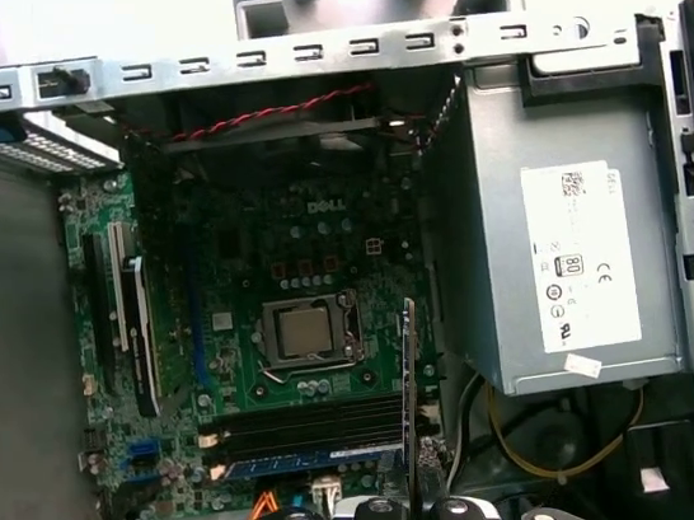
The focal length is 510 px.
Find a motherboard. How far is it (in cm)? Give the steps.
Location: (239, 307)
Endpoints: (79, 340), (429, 312)
Size in pixels = √((429 − 79)² + (340 − 312)²) = 351 px
Actual size ≈ 24.2 cm
Distance = focal length × actual size ÷ size in pixels = 510 × 24.2 ÷ 351 = 35.2 cm
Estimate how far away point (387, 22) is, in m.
0.362
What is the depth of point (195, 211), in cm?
34.7
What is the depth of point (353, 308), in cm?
34.8
